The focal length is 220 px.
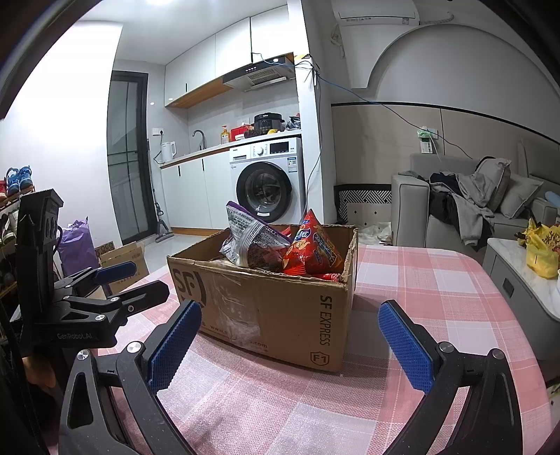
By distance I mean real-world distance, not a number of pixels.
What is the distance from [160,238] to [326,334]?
3.103m

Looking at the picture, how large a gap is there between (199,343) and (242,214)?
19.5cm

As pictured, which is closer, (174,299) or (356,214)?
(174,299)

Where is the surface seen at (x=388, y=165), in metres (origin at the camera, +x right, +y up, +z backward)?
(1.164, 0.915, -2.240)

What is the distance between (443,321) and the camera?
0.252 m

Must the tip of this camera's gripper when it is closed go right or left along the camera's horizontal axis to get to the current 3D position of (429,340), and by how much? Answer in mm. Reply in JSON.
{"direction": "right", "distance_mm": 56}

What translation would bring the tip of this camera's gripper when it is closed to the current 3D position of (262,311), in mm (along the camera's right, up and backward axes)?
(-29, -33, -77)

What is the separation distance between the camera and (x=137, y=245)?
4.483 ft

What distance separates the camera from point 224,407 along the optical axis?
0.171 metres

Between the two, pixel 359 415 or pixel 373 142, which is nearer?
pixel 359 415

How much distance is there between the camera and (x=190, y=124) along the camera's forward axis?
289.0 centimetres

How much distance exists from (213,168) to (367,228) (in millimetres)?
2033

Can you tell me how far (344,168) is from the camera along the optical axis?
8.373 ft

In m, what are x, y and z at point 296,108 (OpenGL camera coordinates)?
(0.077, 1.733, -2.394)

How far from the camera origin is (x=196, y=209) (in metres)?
2.687

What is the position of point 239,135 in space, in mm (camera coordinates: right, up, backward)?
(-675, 1423, -2551)

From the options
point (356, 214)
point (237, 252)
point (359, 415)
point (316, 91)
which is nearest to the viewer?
point (359, 415)

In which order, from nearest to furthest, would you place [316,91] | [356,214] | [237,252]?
1. [237,252]
2. [316,91]
3. [356,214]

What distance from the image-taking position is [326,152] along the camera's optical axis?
2.290m

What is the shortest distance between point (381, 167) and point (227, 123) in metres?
2.238

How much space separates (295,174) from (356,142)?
0.890 metres

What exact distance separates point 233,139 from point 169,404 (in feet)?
9.892

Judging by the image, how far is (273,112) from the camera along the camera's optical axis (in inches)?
98.99

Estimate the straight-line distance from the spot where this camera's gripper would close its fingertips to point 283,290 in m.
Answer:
0.058

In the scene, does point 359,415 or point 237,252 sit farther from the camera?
point 237,252

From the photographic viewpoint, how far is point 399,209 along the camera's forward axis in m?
1.365

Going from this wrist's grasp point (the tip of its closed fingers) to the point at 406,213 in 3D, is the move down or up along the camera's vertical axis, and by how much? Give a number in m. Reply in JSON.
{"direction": "up", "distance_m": 0.239}
